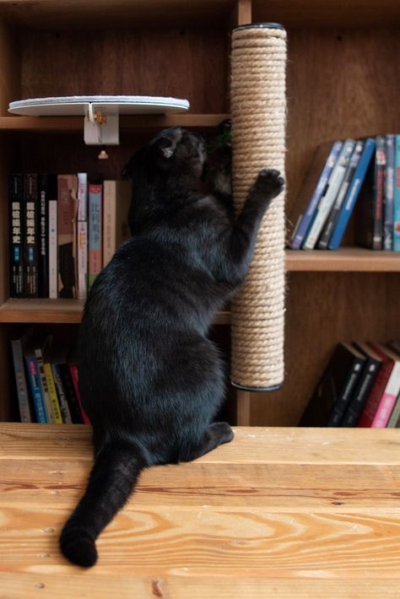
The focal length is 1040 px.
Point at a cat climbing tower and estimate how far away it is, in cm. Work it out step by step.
Position in the image: (245, 167)
Endpoints: (258, 25), (261, 390)
Apparent size = sqrt((261 - 258)**2 + (390 - 25)**2) = 365 px
Physical size ~ 53.4 cm
Depth = focal length * physical size / apparent size = 1040 * 53.4 / 365 = 152.2 cm
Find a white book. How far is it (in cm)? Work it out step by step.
Position in the image: (330, 194)
Endpoints: (308, 249), (351, 139)
Apparent size = sqrt((351 - 308)**2 + (249 - 139)**2) = 118 px
Physical size ~ 19.0 cm
Depth = focal length * physical size / apparent size = 1040 * 19.0 / 118 = 167.5 cm
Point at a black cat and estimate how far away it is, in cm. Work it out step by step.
Position in the image: (158, 330)
Endpoints: (94, 563), (202, 141)
Apparent size = sqrt((202 - 94)**2 + (563 - 141)**2) = 436 px
Physical size ~ 59.9 cm
Depth = focal length * physical size / apparent size = 1040 * 59.9 / 436 = 142.9 cm
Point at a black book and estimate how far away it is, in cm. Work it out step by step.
Position in the image: (16, 234)
Endpoints: (16, 174), (17, 297)
Apparent size = sqrt((17 - 16)**2 + (297 - 174)**2) = 123 px
Physical size ~ 20.0 cm
Depth = focal length * physical size / apparent size = 1040 * 20.0 / 123 = 169.1 cm
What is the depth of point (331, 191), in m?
1.675
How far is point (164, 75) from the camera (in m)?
1.765
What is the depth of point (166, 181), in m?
1.517
